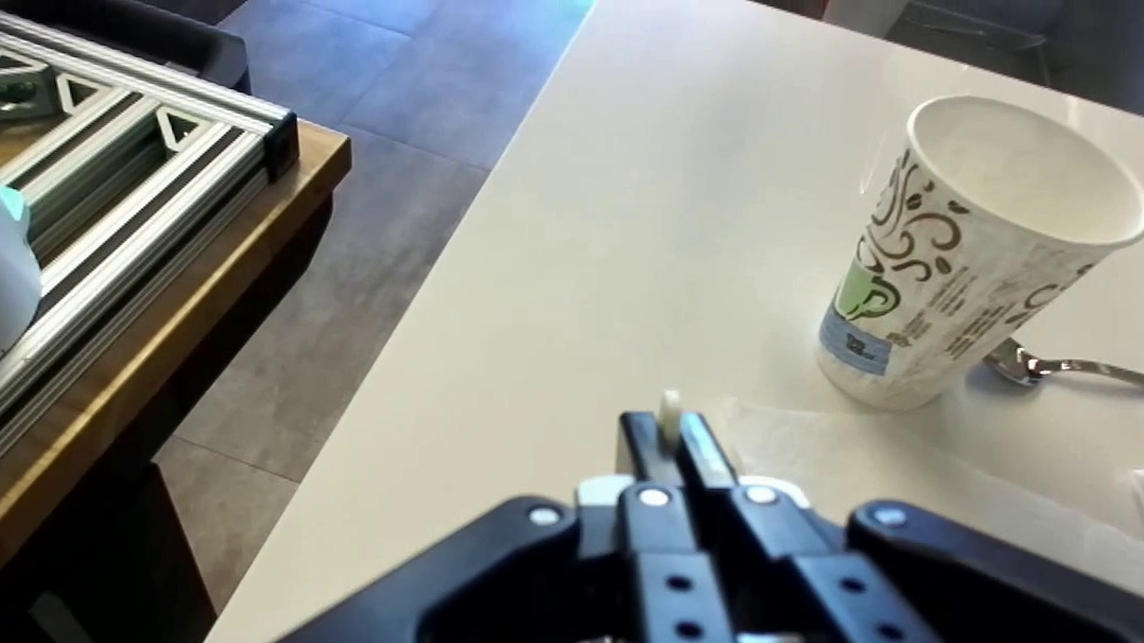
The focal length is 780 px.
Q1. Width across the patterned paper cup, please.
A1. Looks like 0.078 meters.

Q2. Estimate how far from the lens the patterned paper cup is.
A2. About 0.274 meters.

